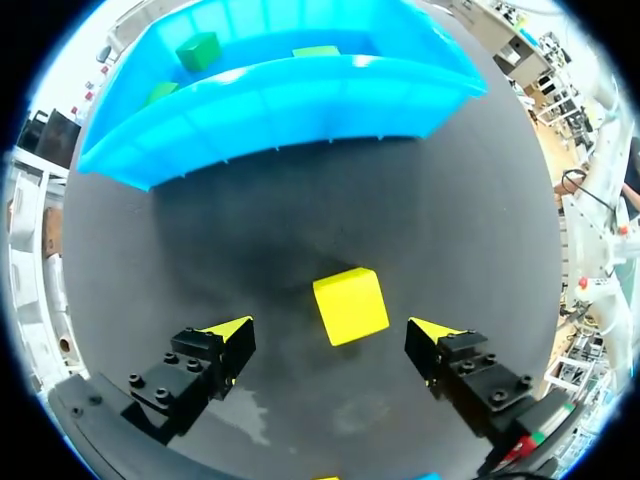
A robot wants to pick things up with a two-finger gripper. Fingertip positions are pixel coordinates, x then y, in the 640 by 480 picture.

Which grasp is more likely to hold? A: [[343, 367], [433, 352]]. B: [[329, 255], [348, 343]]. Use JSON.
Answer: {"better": "B", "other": "misses"}

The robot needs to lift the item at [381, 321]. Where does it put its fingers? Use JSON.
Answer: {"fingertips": [[301, 313], [386, 285]]}

